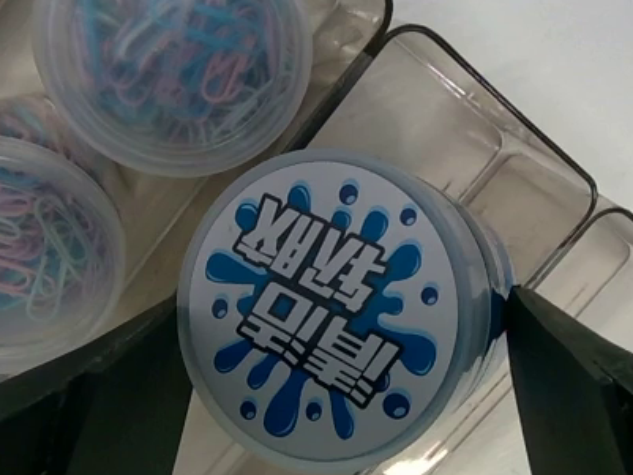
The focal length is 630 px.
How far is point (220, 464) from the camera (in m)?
0.25
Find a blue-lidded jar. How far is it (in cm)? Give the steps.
Position in the image: (344, 292)
Edges: (239, 439), (425, 184)
Size in the image = sqrt((425 - 239)**2 + (439 - 184)**2) = 316 px
True size ~ 6.3 cm
Distance = focal length * true size / size in the image = 630 * 6.3 / 316 = 12.6 cm
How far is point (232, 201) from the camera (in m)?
0.13
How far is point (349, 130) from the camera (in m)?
0.21
